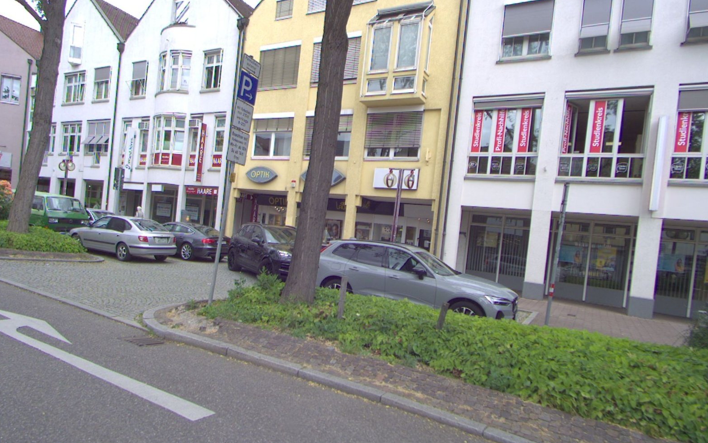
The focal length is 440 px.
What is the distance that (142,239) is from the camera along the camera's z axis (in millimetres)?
13913

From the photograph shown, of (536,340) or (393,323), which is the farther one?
(393,323)

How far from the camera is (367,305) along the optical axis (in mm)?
6906

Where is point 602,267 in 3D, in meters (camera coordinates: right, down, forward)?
(9.51, 1.73, 17.58)

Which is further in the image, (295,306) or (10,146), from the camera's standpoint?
(10,146)

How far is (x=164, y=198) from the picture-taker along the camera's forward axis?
31436 mm

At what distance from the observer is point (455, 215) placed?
57.3ft

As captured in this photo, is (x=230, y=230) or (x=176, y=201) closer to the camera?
(x=230, y=230)

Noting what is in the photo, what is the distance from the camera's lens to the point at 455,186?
57.6 feet

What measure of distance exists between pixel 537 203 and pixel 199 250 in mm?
12369

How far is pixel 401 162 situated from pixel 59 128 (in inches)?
1041

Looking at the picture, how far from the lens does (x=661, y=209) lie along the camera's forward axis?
14519mm

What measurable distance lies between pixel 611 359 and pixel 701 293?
598 inches

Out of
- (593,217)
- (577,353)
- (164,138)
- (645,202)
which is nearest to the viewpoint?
(577,353)

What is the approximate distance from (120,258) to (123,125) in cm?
1677

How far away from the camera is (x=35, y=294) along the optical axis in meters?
7.30

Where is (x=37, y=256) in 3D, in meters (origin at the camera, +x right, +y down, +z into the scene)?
(-8.42, 0.89, 11.30)

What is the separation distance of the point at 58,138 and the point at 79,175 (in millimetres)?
4022

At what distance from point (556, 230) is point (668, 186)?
4341mm

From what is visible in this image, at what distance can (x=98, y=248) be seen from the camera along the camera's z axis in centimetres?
1476

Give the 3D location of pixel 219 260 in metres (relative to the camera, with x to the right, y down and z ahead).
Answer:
(-5.54, 1.55, 17.95)

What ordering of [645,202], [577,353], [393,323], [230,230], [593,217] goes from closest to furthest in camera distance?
[577,353] → [393,323] → [645,202] → [593,217] → [230,230]

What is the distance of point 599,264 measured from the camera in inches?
694
